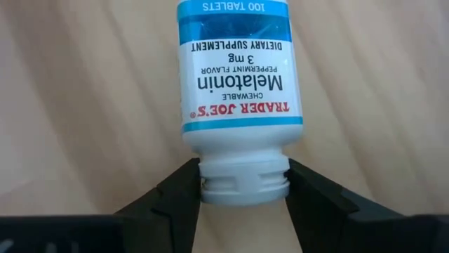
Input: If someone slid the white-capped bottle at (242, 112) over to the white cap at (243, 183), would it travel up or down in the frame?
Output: down
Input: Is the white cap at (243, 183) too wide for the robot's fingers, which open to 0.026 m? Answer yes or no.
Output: no
